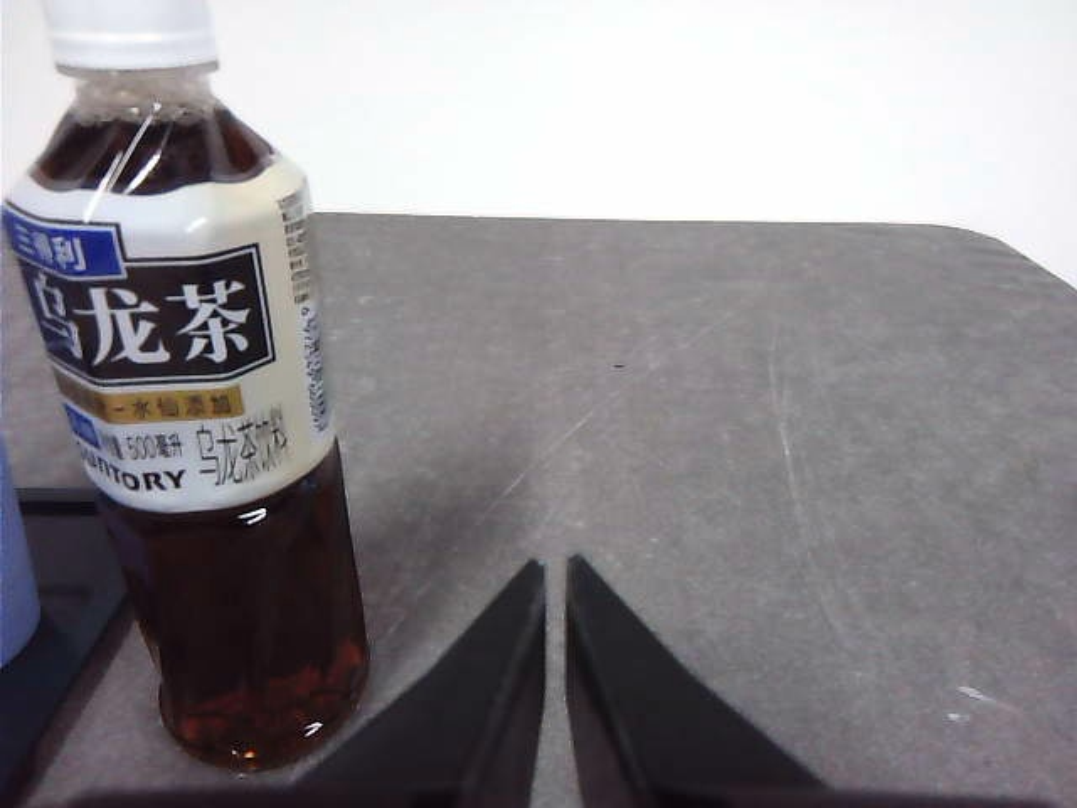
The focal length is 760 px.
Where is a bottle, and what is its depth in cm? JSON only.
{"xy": [155, 223], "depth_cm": 14.8}
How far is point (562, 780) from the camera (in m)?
0.230
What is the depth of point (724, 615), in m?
0.291
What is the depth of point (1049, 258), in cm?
73.3
